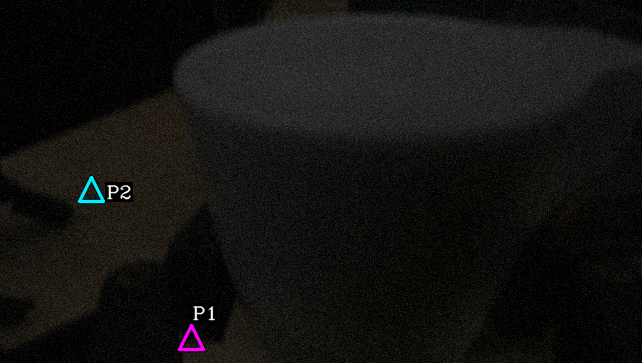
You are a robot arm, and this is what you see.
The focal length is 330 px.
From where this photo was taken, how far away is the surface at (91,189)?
29.3 centimetres
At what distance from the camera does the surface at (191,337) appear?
7.3 centimetres
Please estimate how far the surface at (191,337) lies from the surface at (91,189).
28.3 centimetres
